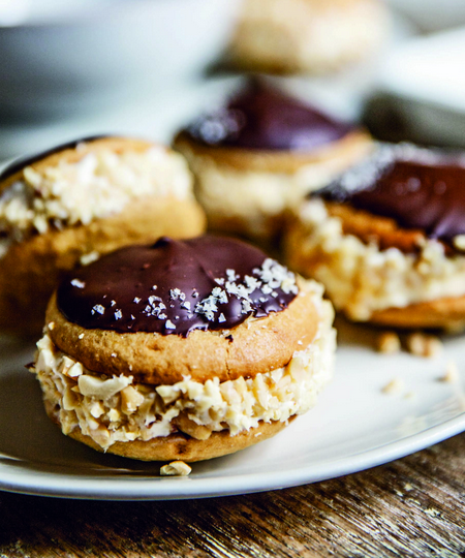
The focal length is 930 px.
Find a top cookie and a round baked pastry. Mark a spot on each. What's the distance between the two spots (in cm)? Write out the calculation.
Top cookie: at (183, 311), depth ≈ 21.9 cm
Round baked pastry: at (184, 350), depth ≈ 21.3 cm
Offset across the image ≈ 0.9 cm
Depth offset = 21.9 − 21.3 = 0.6 cm
Straight-line distance = √(offset across the image² + depth offset²) = √(0.9² + 0.6²) = 1.1 cm
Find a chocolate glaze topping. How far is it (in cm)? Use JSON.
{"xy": [177, 287], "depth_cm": 22.4}
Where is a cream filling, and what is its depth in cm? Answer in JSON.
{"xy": [185, 396], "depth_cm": 21.0}
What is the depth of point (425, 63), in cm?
43.1
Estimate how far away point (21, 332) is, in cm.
26.9
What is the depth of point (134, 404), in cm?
20.9
